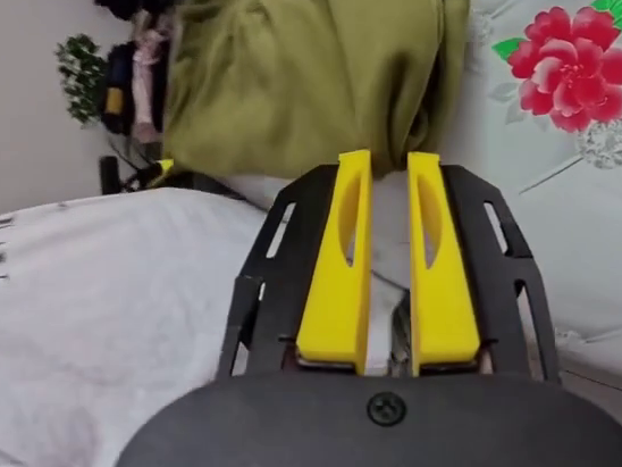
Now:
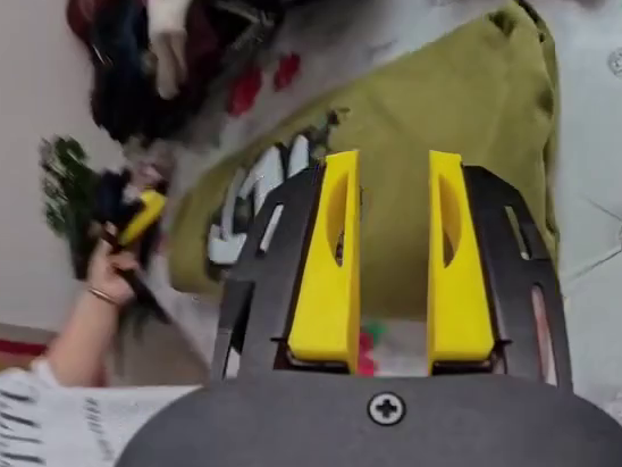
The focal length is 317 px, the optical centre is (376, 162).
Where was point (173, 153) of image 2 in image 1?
[170, 18]
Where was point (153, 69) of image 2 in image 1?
out of view
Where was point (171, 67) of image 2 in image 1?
out of view
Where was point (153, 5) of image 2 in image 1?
out of view
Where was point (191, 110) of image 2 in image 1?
out of view
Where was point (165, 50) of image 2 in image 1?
out of view
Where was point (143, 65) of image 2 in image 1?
out of view
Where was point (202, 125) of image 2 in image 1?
out of view
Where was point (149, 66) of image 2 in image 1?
out of view
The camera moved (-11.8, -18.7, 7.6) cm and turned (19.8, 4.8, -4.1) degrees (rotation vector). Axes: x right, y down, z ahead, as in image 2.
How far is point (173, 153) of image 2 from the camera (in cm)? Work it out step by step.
Same point in image 1: (170, 18)
Lens distortion: too large to triangulate
Depth by eye ≈ 83.7 cm
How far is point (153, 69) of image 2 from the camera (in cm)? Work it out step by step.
Same point in image 1: out of view, so can't triangulate
Depth by eye ≈ 63.1 cm
